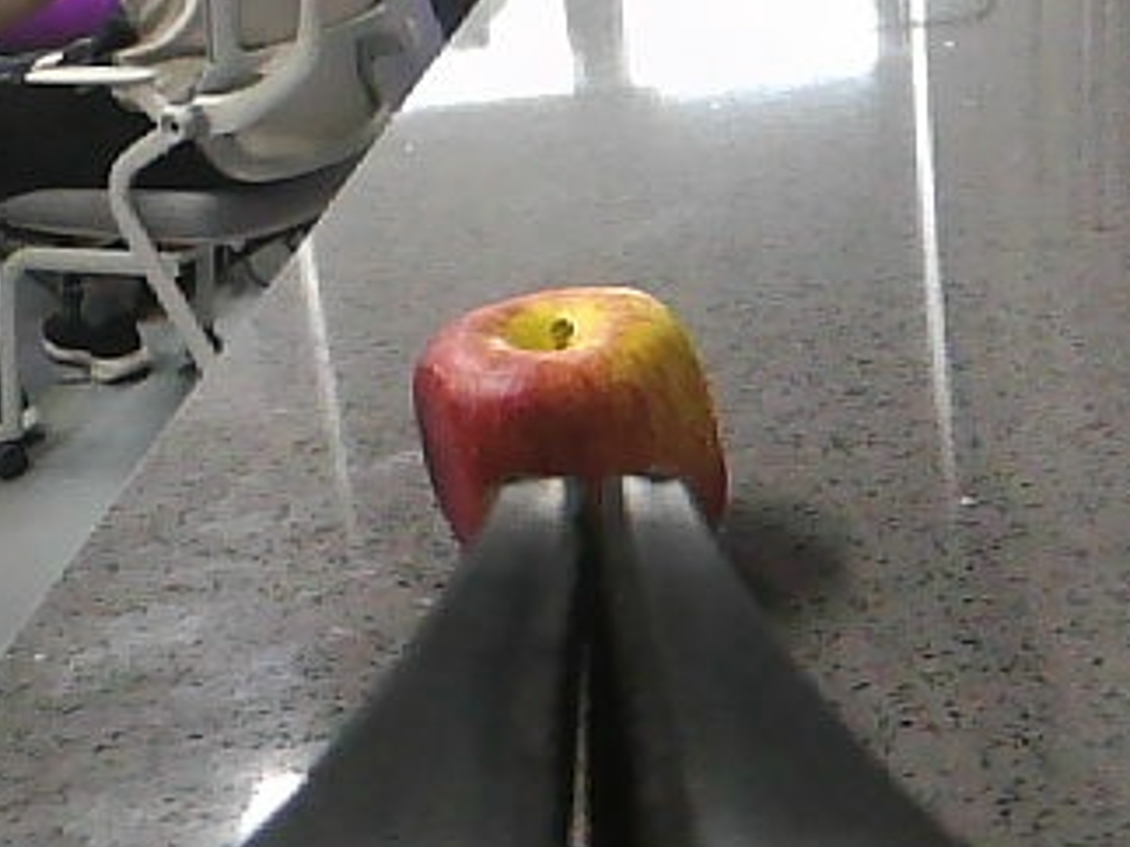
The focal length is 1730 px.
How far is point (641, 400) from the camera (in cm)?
37.1
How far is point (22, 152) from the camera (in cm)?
246.5
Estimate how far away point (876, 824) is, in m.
0.08
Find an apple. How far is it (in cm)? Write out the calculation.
Position in the image: (561, 379)
Opposite edges: (420, 425), (709, 397)
Size in the image = sqrt((709 - 420)^2 + (425 - 397)^2) = 290 px
Real size ≈ 6.5 cm
Distance from the camera = focal length * real size / size in the image = 1730 * 6.5 / 290 = 38.8 cm
